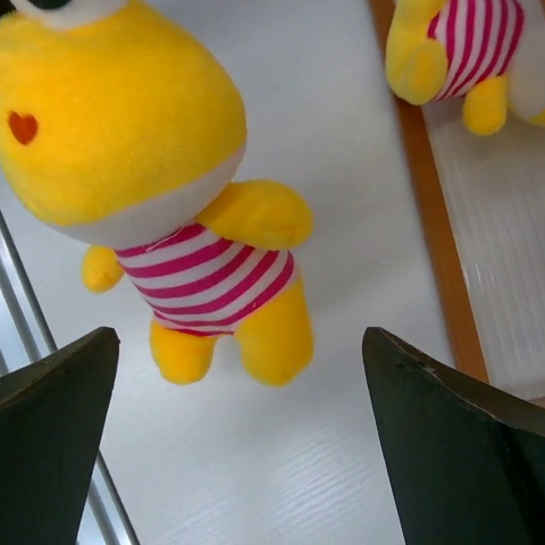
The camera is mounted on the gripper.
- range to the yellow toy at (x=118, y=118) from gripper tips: 7.9 centimetres
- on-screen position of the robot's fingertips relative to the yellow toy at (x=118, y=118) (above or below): below
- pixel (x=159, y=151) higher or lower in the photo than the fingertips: higher
